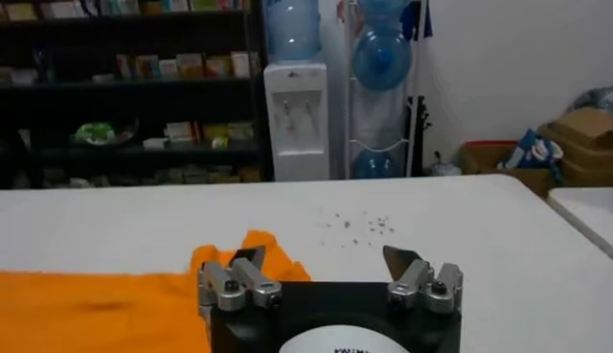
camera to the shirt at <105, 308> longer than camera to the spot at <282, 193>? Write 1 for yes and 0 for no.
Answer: 0
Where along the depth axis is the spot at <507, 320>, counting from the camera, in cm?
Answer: 33.3
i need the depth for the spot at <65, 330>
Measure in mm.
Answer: 350
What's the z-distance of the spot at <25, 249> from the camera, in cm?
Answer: 48.9
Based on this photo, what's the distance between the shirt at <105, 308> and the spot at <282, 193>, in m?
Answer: 0.325
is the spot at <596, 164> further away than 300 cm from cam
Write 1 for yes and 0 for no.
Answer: 0
